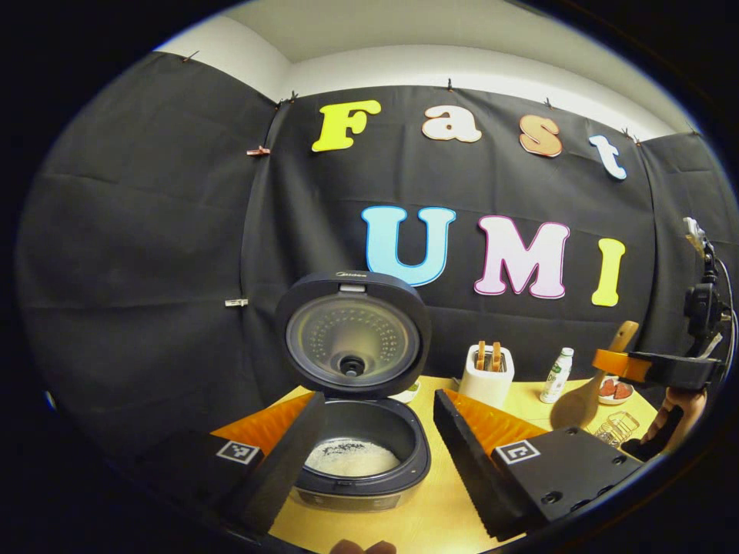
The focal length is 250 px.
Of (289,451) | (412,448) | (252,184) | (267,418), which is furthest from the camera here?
(252,184)

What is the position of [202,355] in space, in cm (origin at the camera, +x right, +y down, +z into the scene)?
(-64.2, 33.5, 73.1)

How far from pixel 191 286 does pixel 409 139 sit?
103.9cm

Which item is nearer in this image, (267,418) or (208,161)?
(267,418)

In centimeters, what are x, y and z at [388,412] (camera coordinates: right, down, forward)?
(2.9, 26.3, 35.9)

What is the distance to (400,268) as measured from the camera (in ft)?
2.829

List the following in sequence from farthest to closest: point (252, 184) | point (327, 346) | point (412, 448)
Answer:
point (252, 184) → point (327, 346) → point (412, 448)

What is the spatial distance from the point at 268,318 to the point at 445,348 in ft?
2.404

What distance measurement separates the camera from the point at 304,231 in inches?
36.68

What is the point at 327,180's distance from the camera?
919 millimetres

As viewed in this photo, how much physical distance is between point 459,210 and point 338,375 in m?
0.721

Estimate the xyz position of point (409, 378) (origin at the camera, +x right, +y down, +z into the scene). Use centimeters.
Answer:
(6.5, 19.5, 37.8)

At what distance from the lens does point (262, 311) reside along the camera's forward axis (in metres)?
0.978

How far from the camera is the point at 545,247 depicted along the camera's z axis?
71.6 cm

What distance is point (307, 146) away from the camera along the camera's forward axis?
3.079ft

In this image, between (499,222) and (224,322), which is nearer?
(499,222)

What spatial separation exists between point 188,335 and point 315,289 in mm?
727

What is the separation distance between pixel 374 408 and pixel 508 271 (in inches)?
27.01

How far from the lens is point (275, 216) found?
38.36 inches

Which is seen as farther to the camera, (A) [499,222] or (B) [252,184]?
(B) [252,184]

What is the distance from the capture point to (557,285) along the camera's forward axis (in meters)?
0.704

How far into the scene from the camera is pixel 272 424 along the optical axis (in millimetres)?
96

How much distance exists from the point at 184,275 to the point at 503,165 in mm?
1247
